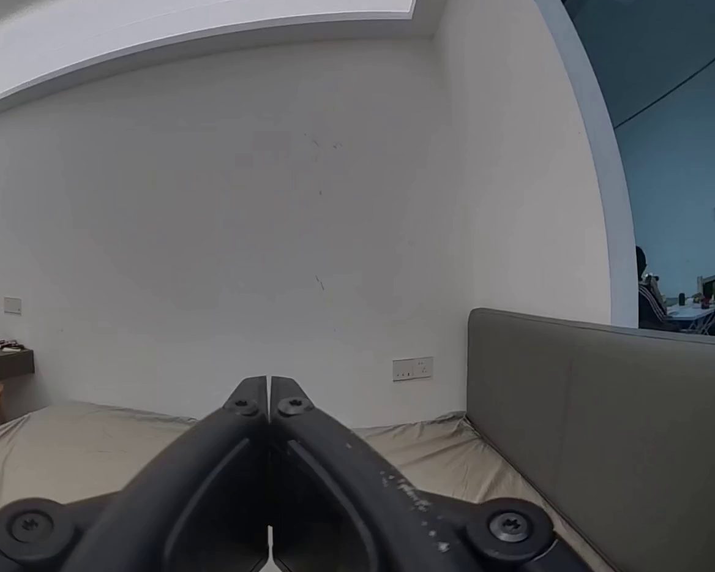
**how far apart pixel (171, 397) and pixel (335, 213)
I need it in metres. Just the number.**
1.14

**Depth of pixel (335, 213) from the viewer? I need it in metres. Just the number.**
1.48

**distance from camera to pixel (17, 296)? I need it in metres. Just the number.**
1.34

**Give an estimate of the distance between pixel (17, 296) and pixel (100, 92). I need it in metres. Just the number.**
1.33

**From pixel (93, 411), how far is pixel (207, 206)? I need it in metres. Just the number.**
1.18

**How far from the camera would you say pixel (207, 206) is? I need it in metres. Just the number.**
1.43

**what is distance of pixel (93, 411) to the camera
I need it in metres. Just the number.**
1.30

